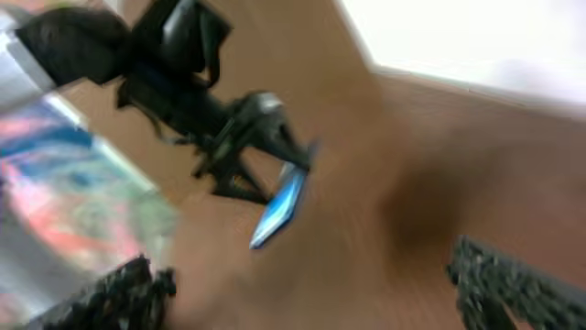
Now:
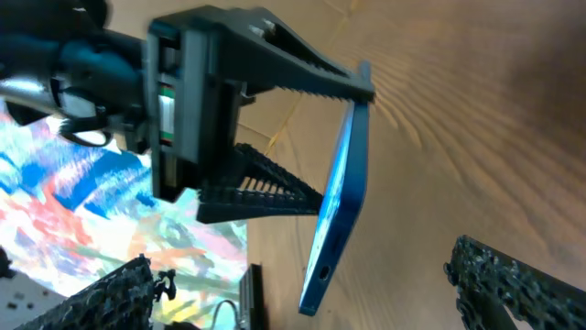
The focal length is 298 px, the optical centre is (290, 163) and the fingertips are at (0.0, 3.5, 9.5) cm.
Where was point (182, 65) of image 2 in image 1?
[241, 136]
